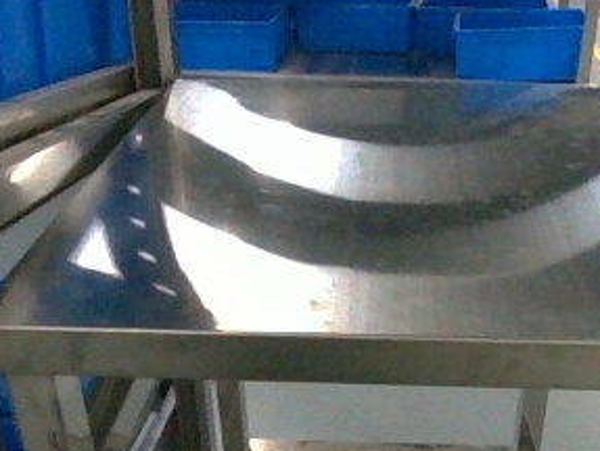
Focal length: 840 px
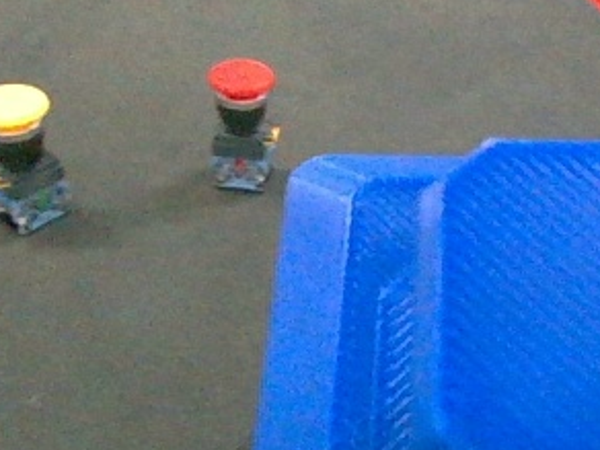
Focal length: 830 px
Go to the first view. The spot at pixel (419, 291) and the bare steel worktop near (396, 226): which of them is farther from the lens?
the bare steel worktop near (396, 226)
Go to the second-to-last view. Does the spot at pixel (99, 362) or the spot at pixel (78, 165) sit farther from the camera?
the spot at pixel (78, 165)
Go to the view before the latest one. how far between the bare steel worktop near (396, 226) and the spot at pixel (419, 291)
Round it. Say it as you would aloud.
eleven centimetres
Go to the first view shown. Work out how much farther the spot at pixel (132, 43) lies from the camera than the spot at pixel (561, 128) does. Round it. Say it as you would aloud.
seventeen centimetres
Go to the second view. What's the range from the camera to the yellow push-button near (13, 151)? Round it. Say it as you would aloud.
forty-nine centimetres
